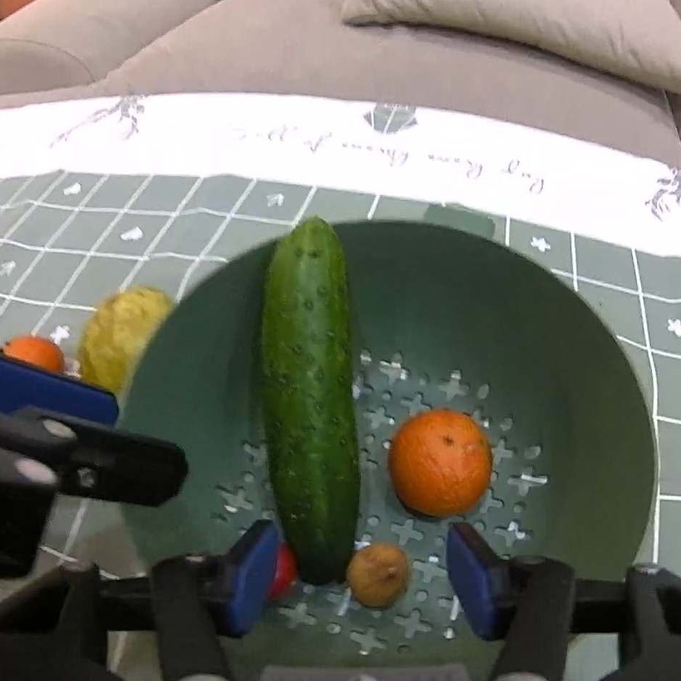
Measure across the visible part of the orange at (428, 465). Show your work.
Real size ≈ 4.4 cm
Opposite edges: (390, 475), (490, 450)
Size in the image = √((490 - 390)² + (475 - 450)²) = 103 px
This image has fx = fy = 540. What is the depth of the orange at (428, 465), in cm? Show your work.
Depth = focal length × real size / size in the image = 540 × 4.4 / 103 = 23.1 cm
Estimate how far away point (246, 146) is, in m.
0.408
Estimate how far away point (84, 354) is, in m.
0.234
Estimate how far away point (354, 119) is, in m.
0.429
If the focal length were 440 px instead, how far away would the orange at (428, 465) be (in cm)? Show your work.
Depth = focal length × real size / size in the image = 440 × 4.4 / 103 = 18.8 cm
